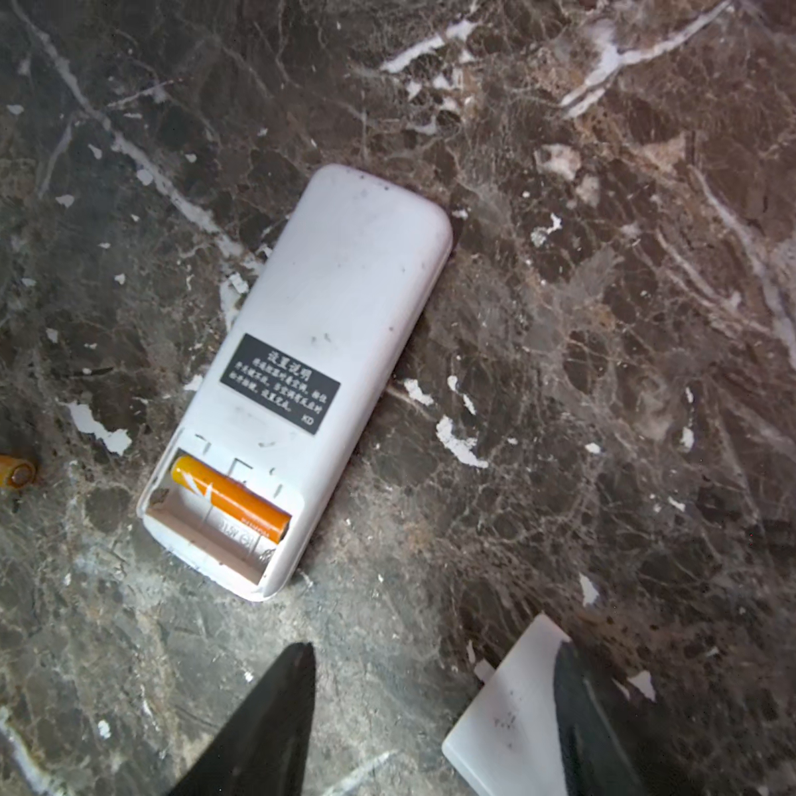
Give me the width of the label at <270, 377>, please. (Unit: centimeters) 1.7
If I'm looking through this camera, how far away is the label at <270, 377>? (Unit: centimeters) 14.3
